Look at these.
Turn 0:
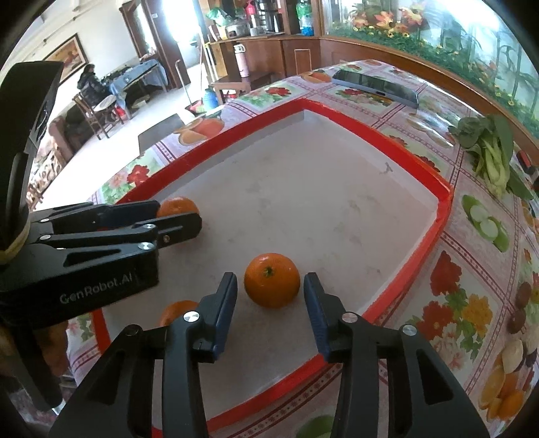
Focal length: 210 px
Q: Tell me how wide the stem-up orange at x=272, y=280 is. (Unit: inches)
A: 1.3 inches
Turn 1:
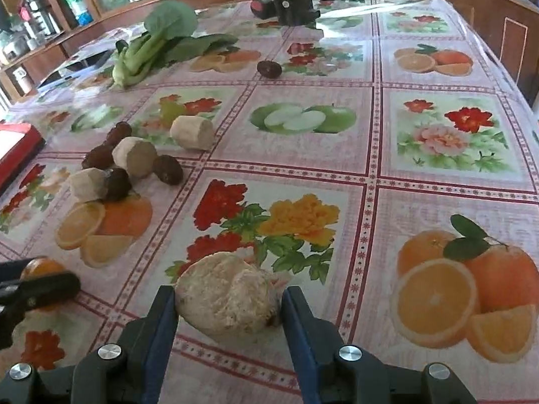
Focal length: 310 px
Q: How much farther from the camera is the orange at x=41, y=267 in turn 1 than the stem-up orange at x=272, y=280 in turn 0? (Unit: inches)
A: 2.2 inches
